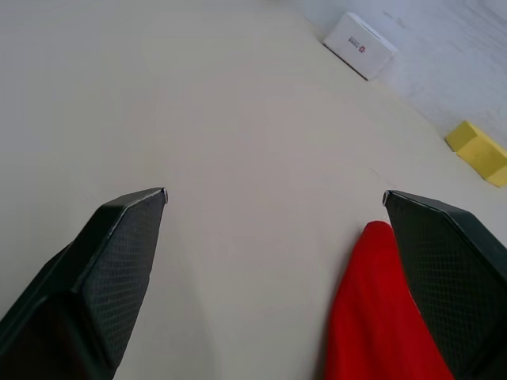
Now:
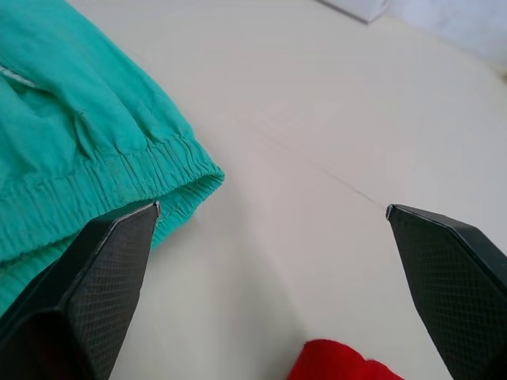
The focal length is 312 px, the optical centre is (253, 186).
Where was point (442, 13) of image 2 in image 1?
[413, 88]
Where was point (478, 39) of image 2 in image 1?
[433, 111]
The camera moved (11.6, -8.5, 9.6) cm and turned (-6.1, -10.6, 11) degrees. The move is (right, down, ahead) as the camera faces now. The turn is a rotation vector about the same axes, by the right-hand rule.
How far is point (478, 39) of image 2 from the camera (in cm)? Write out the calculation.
Match in image 1: (433, 111)
Lens distortion: small
With the camera's turn undone = (433, 111) rotated by (6.1, 10.6, -11) degrees = (504, 16)
Shift in x = 504 − 478 = 26 px
Pixels from centre = 504 − 253 = 251 px
Depth = (focal length × move right − pixels from centre × move ahead) ÷ shift = (312 × 11.6 − 251 × 9.6) ÷ 26 = (3619.2 − 2409.6) ÷ 26 = 1209.6 ÷ 26 = 46.5 cm
